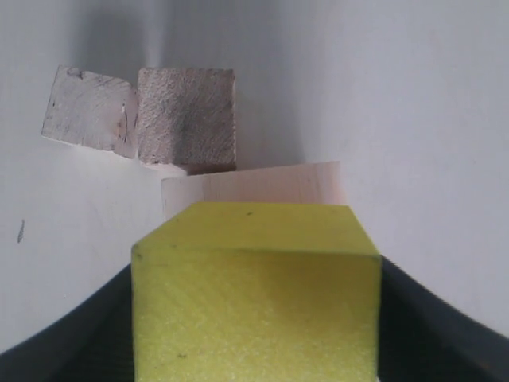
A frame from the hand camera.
- If the yellow cube at pixel <260, 292> and the small cube at pixel <186, 118> were towed in a line straight toward the camera, would the yellow cube at pixel <260, 292> be in front?
- Yes
- Rotate this image 180 degrees: would the small cube at pixel <186, 118> then appear higher than the yellow cube at pixel <260, 292>?
- No
